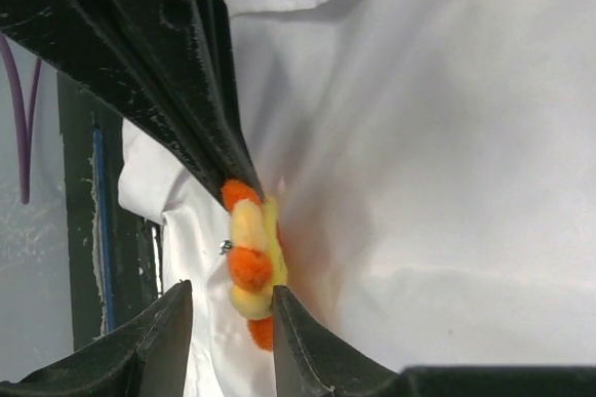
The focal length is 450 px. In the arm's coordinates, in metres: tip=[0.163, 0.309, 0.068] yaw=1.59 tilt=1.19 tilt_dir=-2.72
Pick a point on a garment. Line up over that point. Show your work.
Garment: at (458, 118)
Going straight down, the gripper lands at: (230, 294)
Gap right in the picture ≈ 0.058 m
Gap up in the picture ≈ 0.061 m
Picture right, in the arm's axes = (cos(yaw), sin(yaw)) = (cos(1.59), sin(1.59)) = (-0.019, 1.000)
Picture up, in the arm's axes = (-sin(yaw), cos(yaw)) = (-1.000, -0.019)
Move = gap right · picture right + gap up · picture up = 0.058 · (-0.019, 1.000) + 0.061 · (-1.000, -0.019) = (-0.062, 0.057) m
Target = tip + move = (0.163, 0.309) + (-0.062, 0.057) = (0.101, 0.366) m
Length of the move = √((-0.062)² + 0.057²) = 0.084 m
Lined up before the move (within 0.02 m)? 0.084 ≥ 0.02, so no
